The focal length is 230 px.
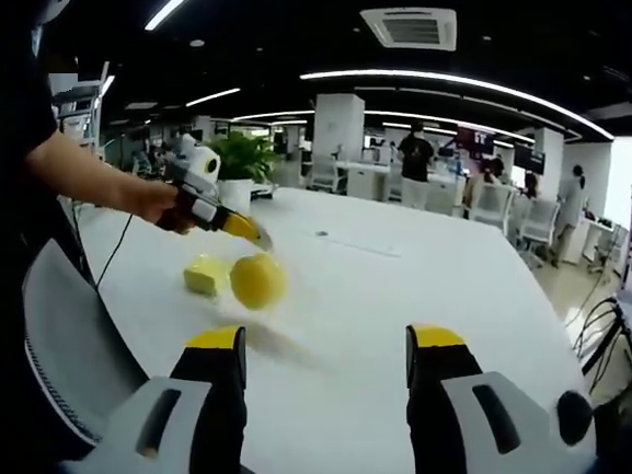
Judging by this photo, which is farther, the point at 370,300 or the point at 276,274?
the point at 370,300

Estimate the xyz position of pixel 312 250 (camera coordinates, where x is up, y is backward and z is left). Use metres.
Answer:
(-0.035, -0.610, 0.009)

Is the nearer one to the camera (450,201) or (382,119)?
(450,201)

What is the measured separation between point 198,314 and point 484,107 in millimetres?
6634

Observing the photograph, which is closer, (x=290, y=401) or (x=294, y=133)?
(x=290, y=401)

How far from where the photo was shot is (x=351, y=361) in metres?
0.281

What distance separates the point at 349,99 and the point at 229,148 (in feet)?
17.492

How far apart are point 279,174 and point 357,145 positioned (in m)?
2.106

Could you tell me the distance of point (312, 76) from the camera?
12.032 ft

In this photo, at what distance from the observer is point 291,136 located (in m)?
5.375

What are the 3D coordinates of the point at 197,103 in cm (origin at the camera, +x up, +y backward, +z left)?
(341.1, -470.5, 311.5)

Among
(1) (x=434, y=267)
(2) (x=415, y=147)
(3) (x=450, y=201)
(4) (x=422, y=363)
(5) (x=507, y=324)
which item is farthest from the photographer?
(3) (x=450, y=201)

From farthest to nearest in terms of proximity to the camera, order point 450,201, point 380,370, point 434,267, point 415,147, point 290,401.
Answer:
point 450,201, point 415,147, point 434,267, point 380,370, point 290,401

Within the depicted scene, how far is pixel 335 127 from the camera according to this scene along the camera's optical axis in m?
5.287

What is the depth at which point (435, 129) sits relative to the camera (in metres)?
5.086

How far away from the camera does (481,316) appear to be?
341mm

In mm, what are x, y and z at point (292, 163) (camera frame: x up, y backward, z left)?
(1812, -5518, 578)

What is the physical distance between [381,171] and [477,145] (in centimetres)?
152.8

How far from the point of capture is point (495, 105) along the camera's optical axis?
3.503 metres

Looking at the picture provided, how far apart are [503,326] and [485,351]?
0.093 m

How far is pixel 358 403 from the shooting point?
0.715 feet

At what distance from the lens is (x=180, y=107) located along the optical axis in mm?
4551

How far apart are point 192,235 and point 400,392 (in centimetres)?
67.3
